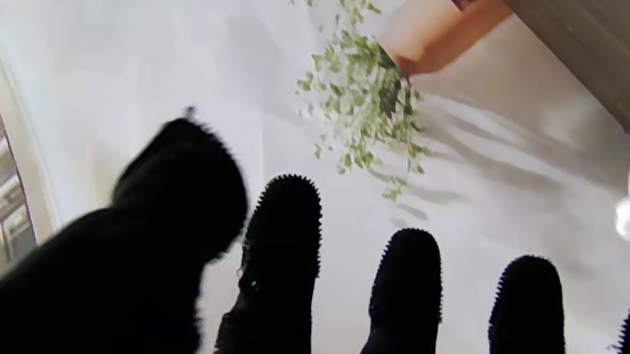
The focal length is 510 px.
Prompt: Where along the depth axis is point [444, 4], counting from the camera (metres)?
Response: The range from the camera to point [444, 4] is 0.450 m.

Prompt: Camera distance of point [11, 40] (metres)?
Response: In this image, the depth of point [11, 40] is roughly 0.724 m.

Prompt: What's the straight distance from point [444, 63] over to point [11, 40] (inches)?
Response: Measured point to point, point [444, 63] and point [11, 40] are 23.2 in apart.

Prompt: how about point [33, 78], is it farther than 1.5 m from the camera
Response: no

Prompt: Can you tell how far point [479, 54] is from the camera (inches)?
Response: Looking through the camera, point [479, 54] is about 16.8 in away.

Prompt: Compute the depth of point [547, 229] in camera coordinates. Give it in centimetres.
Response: The distance between the lens and point [547, 229] is 37.0 cm.

